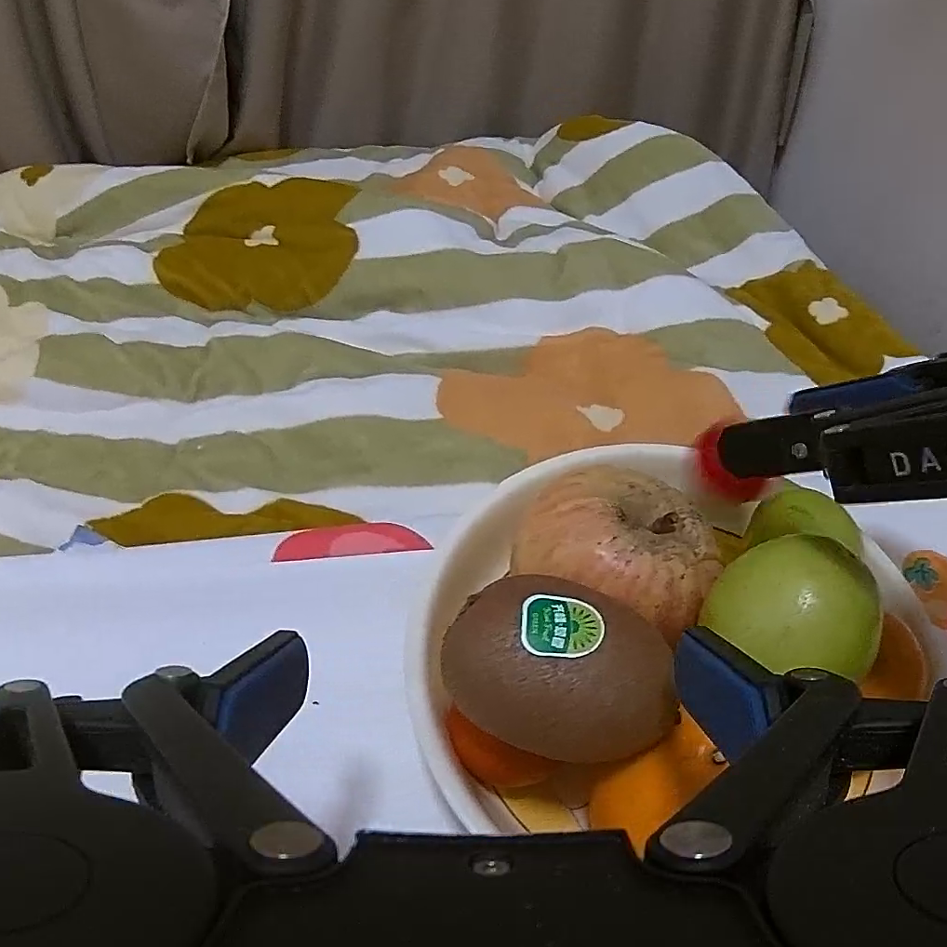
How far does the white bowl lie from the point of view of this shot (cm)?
~25.3cm
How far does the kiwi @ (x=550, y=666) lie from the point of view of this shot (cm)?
~16.5cm
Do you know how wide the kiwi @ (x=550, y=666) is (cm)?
~4.5cm
